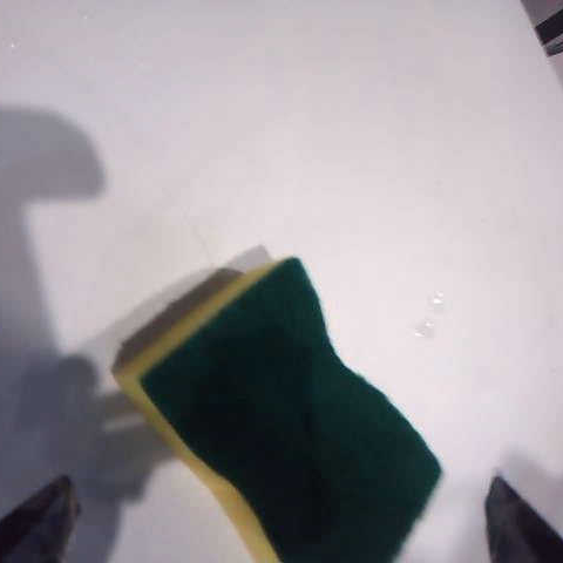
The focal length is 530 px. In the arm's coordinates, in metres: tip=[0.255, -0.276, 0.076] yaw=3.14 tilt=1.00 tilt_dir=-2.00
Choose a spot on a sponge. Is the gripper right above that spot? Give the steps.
Sponge: at (319, 474)
Going straight down, the gripper lands at: (139, 489)
Error right in the picture ≈ 0.050 m
Error up in the picture ≈ 0.005 m
Picture right, in the arm's axes = (cos(yaw), sin(yaw)) = (cos(3.14), sin(3.14)) = (-1.000, 0.002)
Picture up, in the arm's axes = (-sin(yaw), cos(yaw)) = (-0.002, -1.000)
Move = error right × picture right + error up × picture up = 0.050 × (-1.000, 0.002) + 0.005 × (-0.002, -1.000) = (-0.050, -0.005) m
Target = tip + move = (0.255, -0.276) + (-0.050, -0.005) = (0.205, -0.281) m
Length of the move = √((-0.050)² + (-0.005)²) = 0.050 m
Lined up (within 0.02 m)? 0.050 ≥ 0.02, so no
